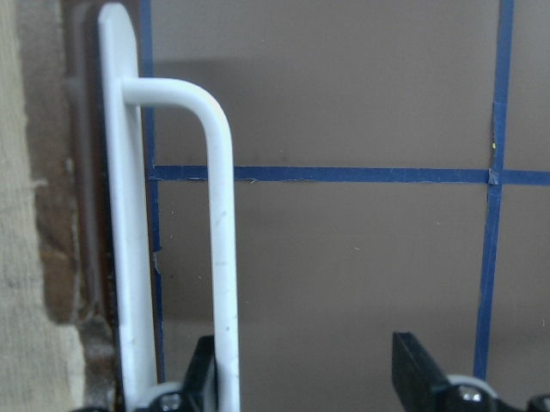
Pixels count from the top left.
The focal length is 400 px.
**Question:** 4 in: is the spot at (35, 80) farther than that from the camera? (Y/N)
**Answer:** Y.

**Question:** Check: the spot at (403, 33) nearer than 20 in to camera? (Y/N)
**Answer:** Y.

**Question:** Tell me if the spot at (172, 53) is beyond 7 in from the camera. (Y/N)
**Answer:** Y.

